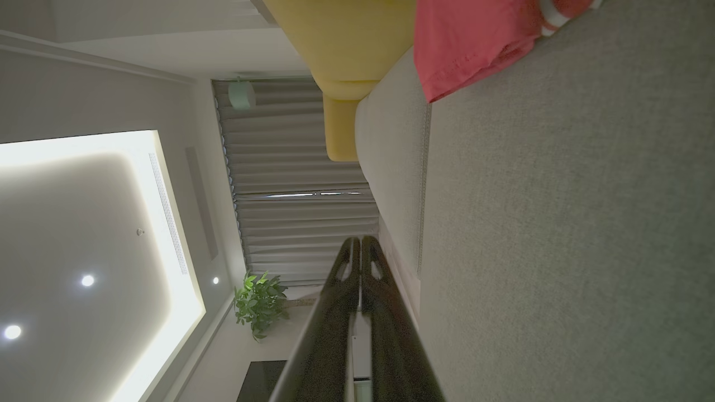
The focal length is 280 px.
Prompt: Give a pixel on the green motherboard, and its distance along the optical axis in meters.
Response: no green motherboard visible

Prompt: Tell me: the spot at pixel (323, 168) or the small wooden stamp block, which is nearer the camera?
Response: no small wooden stamp block visible

